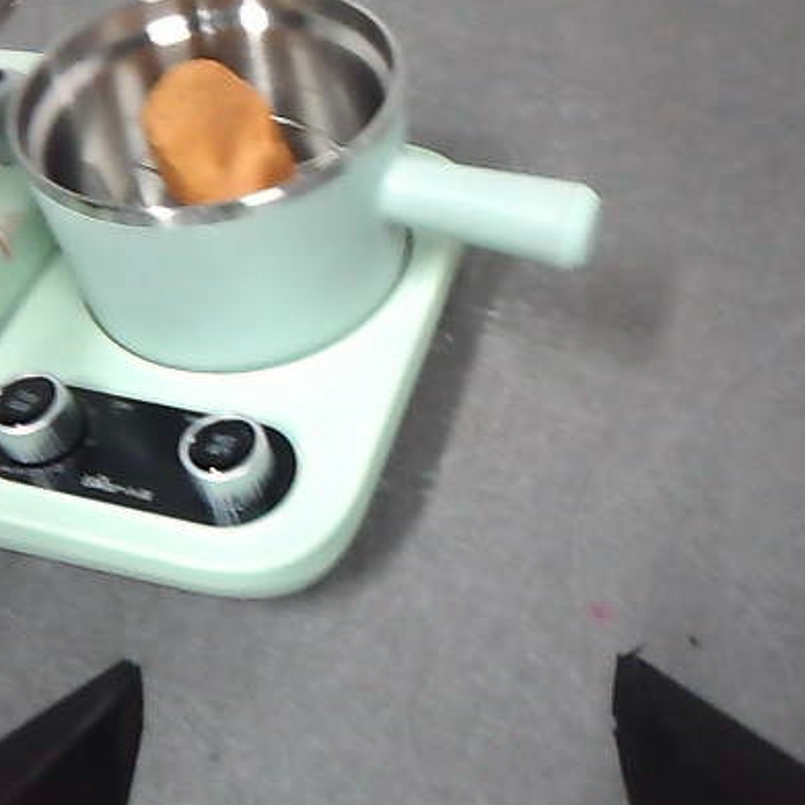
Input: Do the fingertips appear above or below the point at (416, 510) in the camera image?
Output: Below.
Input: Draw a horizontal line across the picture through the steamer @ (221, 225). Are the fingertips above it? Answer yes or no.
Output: No.
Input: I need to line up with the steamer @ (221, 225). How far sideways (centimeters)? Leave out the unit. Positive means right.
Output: -5
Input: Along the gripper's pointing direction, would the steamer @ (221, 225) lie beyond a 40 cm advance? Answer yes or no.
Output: No.
